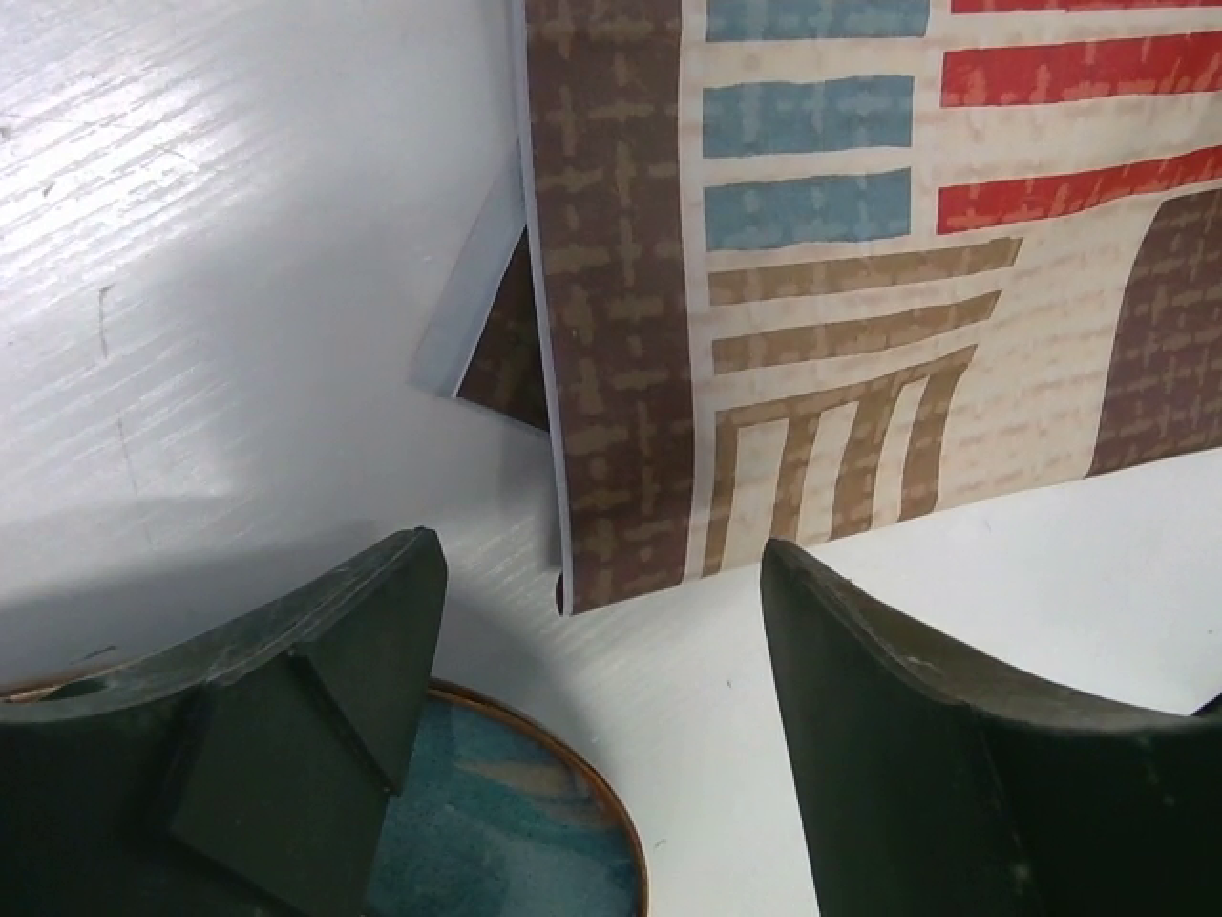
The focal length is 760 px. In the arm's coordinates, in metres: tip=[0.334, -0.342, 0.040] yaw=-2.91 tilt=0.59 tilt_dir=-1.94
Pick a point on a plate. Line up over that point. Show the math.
Plate: at (503, 826)
Where the gripper would land: (560, 520)
Offset right in the image ~ -0.016 m
Offset up in the image ~ -0.087 m
Image right, in the arm's axes = (cos(yaw), sin(yaw)) = (cos(-2.91), sin(-2.91)) = (-0.973, -0.230)
Image up, in the arm's axes = (-sin(yaw), cos(yaw)) = (0.230, -0.973)
Move = offset right * image right + offset up * image up = -0.016 * (-0.973, -0.230) + (-0.087) * (0.230, -0.973) = (-0.004, 0.088) m
Goal = tip + move = (0.334, -0.342) + (-0.004, 0.088) = (0.330, -0.254) m
Length of the move = sqrt((-0.004)**2 + 0.088**2) = 0.088 m
Already lined up (within 0.02 m)? 0.088 >= 0.02, so no
